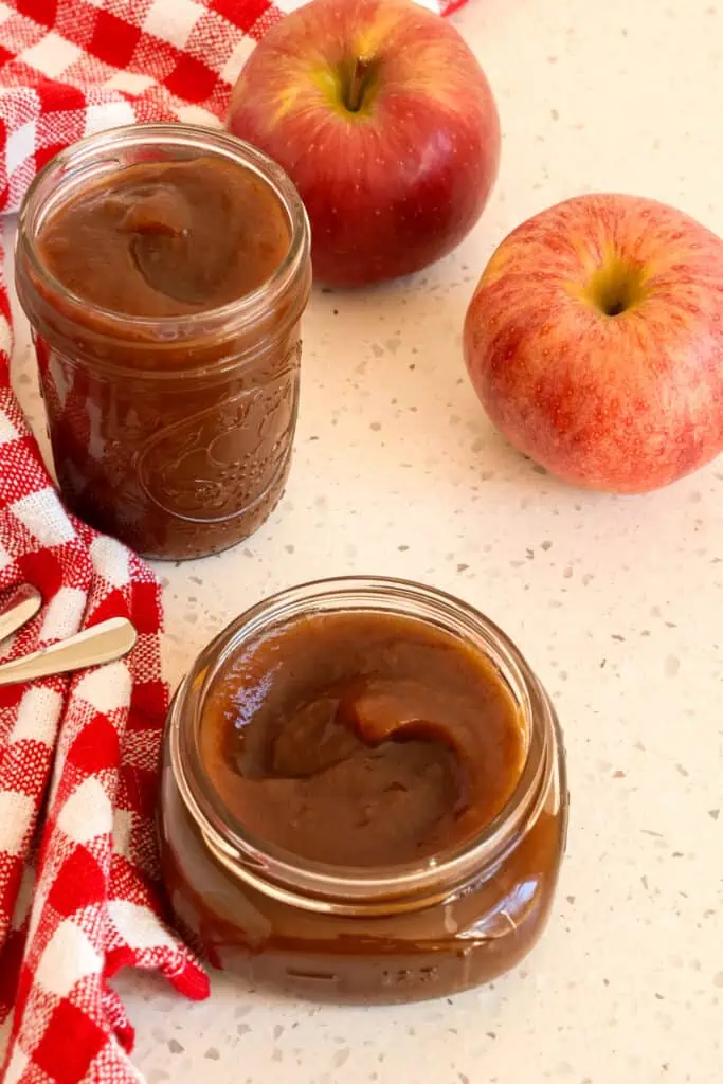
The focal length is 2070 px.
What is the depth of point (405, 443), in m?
0.595
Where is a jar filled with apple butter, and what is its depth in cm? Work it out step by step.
Location: (168, 331)
Edges: (155, 124), (181, 556)
Span in pixels = sqrt((181 - 155)^2 + (556 - 124)^2) = 433 px
Real span ≈ 10.9 cm
Distance from the camera = focal length * real span / span in pixels = 2070 * 10.9 / 433 = 52.1 cm
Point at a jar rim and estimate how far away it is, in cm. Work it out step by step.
Location: (357, 878)
Edges: (178, 780), (555, 719)
Span in pixels = sqrt((555 - 178)^2 + (780 - 719)^2) = 382 px
Real span ≈ 8.6 cm
Distance from the camera = focal length * real span / span in pixels = 2070 * 8.6 / 382 = 46.6 cm
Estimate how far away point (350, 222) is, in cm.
59.6
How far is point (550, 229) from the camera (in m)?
0.572
